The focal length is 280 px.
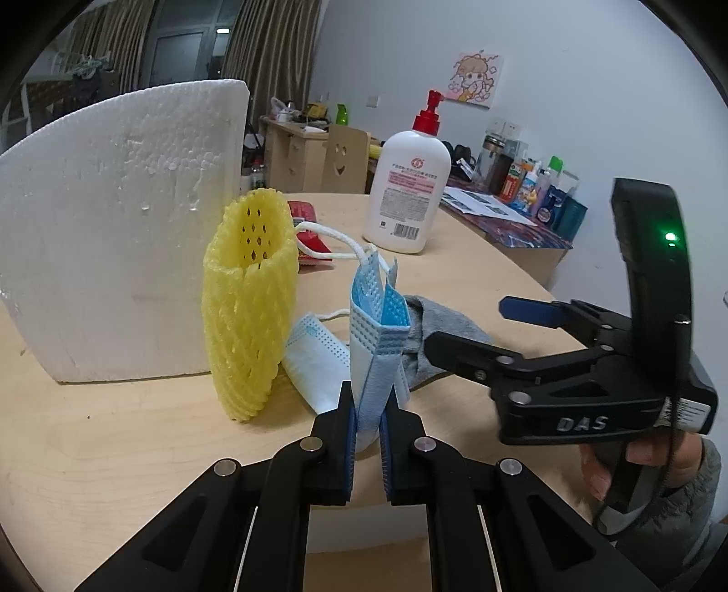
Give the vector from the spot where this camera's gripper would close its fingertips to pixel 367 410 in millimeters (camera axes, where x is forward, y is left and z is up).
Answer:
(-32, -1, 1)

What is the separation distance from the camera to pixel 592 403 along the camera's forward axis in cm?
7.3

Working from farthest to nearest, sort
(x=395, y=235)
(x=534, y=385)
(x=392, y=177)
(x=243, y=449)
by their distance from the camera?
(x=395, y=235)
(x=392, y=177)
(x=243, y=449)
(x=534, y=385)

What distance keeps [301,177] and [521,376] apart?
1.627 m

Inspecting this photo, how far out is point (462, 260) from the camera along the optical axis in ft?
1.179

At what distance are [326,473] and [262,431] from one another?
87 millimetres

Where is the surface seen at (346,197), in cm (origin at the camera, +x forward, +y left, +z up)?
(44.9, 3.3, 20.4)

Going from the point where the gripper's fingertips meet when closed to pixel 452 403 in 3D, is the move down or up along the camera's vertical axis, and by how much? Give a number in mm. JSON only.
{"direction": "down", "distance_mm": 25}

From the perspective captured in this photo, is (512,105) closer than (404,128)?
Yes

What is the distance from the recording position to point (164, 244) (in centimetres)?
9.2

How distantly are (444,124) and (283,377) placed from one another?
1461 mm

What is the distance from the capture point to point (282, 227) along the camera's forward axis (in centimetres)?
9.6

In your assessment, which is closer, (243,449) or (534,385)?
(534,385)

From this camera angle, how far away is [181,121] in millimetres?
64

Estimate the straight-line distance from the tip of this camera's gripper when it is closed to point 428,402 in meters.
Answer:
0.068

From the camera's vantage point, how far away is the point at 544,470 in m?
0.147

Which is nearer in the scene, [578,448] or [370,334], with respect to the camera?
[370,334]

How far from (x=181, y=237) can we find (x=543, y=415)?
0.153 meters

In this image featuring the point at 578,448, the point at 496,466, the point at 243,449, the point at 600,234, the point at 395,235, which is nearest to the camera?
the point at 496,466

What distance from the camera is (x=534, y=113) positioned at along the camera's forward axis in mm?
721

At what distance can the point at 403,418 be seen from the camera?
93mm

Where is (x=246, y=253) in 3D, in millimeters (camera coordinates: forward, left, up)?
(100, 46, 24)

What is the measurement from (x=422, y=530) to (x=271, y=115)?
303.0 centimetres

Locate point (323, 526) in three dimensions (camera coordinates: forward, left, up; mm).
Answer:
(104, 20, -98)

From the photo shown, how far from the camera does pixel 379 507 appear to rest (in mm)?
117

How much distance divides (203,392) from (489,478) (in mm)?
156

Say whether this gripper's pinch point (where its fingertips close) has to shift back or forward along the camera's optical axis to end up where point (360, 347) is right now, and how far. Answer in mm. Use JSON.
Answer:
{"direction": "back", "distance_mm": 45}
